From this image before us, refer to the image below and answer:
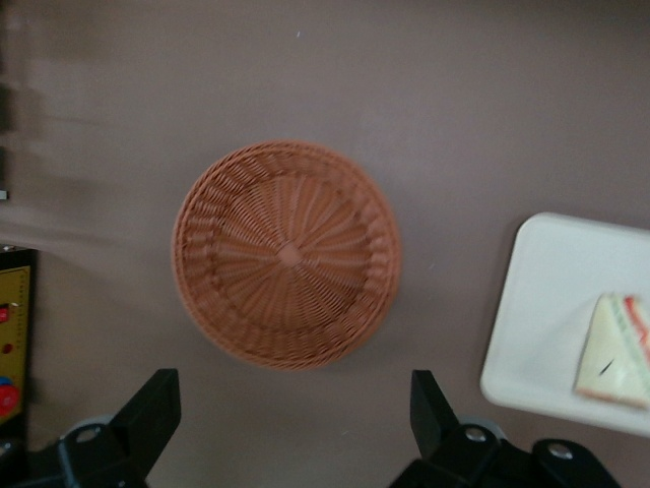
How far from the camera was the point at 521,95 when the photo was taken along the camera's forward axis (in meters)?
0.507

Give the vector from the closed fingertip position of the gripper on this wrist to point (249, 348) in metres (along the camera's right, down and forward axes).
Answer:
(-0.092, 0.078, 0.358)

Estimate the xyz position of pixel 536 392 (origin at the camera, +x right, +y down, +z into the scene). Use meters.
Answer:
(0.290, 0.199, 0.543)

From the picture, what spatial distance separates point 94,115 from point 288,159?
0.294m

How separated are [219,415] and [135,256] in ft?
0.876

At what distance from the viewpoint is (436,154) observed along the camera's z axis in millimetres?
523

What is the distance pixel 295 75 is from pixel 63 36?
33.1 centimetres

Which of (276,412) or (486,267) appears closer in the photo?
(486,267)

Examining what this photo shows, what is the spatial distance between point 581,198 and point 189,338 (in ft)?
1.891

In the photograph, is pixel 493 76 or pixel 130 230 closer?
pixel 493 76

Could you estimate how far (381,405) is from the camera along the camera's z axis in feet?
1.861

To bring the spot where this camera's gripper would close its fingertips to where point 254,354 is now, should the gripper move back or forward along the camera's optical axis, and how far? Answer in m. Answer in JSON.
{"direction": "forward", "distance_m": 0.353}

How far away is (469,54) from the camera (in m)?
0.506

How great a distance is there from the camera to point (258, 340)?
0.533 m

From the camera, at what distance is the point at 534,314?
533 mm

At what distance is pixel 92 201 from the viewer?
57.0cm

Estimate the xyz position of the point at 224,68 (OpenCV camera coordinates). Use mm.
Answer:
(-140, -246, 533)

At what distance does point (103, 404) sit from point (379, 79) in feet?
2.057

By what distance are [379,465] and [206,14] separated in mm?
680

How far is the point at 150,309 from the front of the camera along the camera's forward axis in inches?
22.86

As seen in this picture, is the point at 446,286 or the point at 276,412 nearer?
the point at 446,286

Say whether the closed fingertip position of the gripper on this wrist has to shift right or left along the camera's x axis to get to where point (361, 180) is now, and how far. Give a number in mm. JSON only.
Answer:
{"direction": "right", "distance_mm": 53}

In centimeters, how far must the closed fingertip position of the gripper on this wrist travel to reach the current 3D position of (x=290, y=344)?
38.0

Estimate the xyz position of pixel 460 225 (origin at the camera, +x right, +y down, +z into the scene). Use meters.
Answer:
(0.179, -0.033, 0.530)

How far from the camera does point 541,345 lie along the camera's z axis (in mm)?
536
